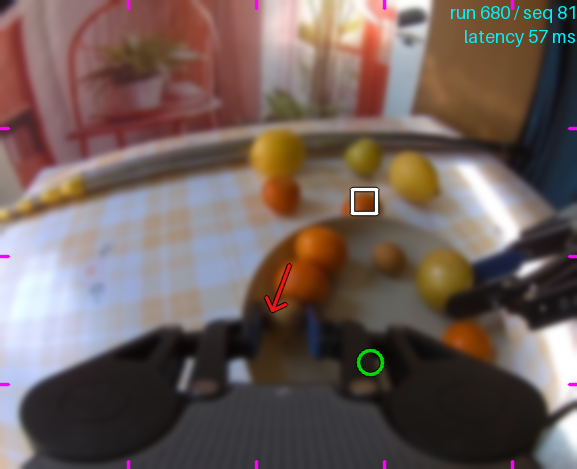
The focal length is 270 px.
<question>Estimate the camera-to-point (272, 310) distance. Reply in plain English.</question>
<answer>About 5.7 inches from the camera.</answer>
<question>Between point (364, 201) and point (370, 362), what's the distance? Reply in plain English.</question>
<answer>The distance is about 7.3 inches.</answer>
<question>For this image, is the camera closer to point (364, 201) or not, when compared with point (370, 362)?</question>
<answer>no</answer>
